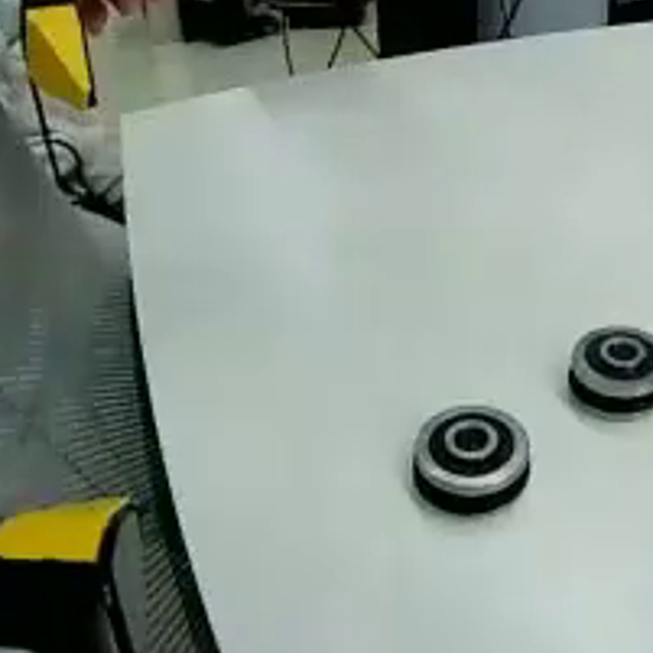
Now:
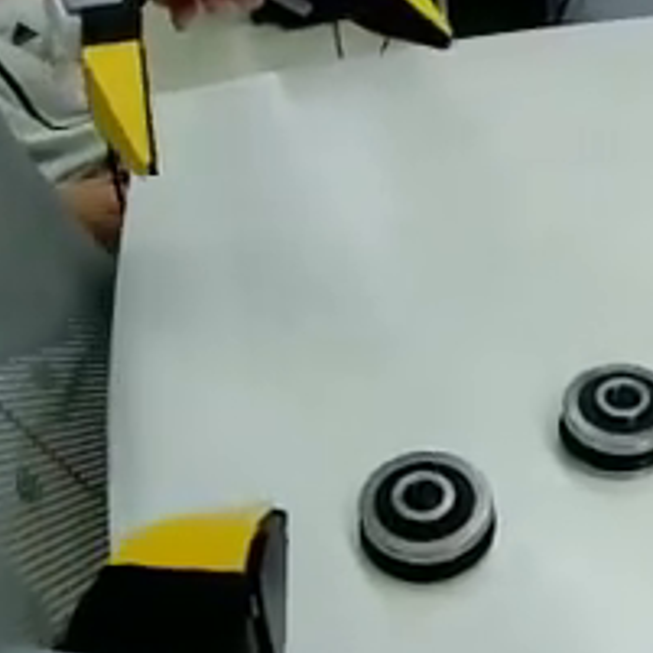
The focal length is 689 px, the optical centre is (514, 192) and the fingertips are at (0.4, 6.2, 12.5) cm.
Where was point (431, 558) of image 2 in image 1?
[480, 491]
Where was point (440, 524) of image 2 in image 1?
[485, 463]
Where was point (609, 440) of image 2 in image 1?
[613, 386]
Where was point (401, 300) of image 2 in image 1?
[408, 283]
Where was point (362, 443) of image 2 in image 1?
[396, 402]
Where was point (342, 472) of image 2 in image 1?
[391, 427]
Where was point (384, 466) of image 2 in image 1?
[435, 416]
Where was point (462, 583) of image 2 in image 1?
[506, 513]
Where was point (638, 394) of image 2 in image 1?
[635, 349]
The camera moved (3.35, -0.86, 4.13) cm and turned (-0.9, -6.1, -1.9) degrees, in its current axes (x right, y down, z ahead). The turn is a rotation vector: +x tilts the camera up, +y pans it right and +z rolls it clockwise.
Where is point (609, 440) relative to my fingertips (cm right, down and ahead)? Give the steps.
Same point in image 1: (613, 386)
Lens distortion: noticeable, but triangulation still works here
With the camera's turn undone = (613, 386) rotated by (0.9, 6.1, 1.9) degrees = (682, 383)
Shift in x = 682 - 609 = 73 px
Pixels from centre = 682 - 514 = 168 px
Depth = (focal length * move right - pixels from centre * move ahead) / shift = (689 * 3.35 - 168 * 4.13) / 73 = (2308.15 - 693.84) / 73 = 1614.31 / 73 = 22.1 cm
Right of the camera ~ 3.2 cm
Down from the camera ~ 8.4 cm
From the fingertips = (right, down, depth) - fingertips = (3.2, 8.4, 22.1) - (0.4, 6.2, 12.5) = (2.8, 2.2, 9.6) cm
Would the fingertips close on that exact spot? no
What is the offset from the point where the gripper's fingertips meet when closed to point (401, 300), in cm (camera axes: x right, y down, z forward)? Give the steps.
Same point in image 1: (408, 283)
Lens distortion: small
With the camera's turn undone = (408, 283) rotated by (0.9, 6.1, 1.9) degrees = (480, 269)
Shift in x = 480 - 401 = 79 px
Pixels from centre = 480 - 514 = -34 px
Depth = (focal length * move right - pixels from centre * move ahead) / shift = (689 * 3.35 - (-34) * 4.13) / 79 = (2308.15 - (-140.42)) / 79 = 2448.57 / 79 = 31.0 cm
Right of the camera = (x - centre x) * depth / focal length = (401 - 514) * 31.0 / 689 = -5.1 cm
Down from the camera = (y - centre y) * depth / focal length = (300 - 192) * 31.0 / 689 = 4.9 cm
From the fingertips = (right, down, depth) - fingertips = (-5.1, 4.9, 31.0) - (0.4, 6.2, 12.5) = (-5.5, -1.3, 18.5) cm
Would the fingertips close on that exact spot? no
